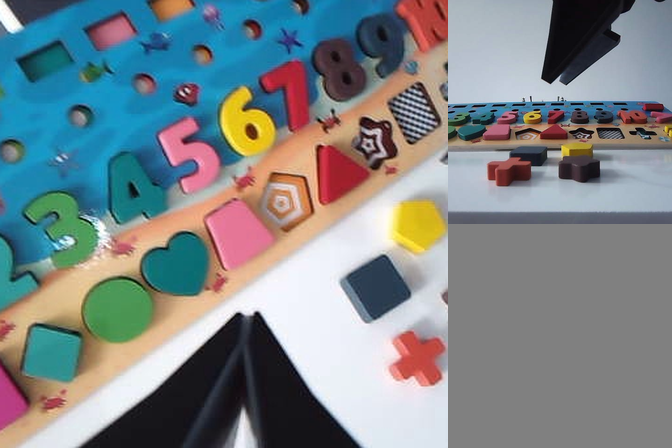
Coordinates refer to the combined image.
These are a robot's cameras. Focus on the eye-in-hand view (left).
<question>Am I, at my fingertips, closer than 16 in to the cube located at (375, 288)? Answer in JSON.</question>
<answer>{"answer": true}</answer>
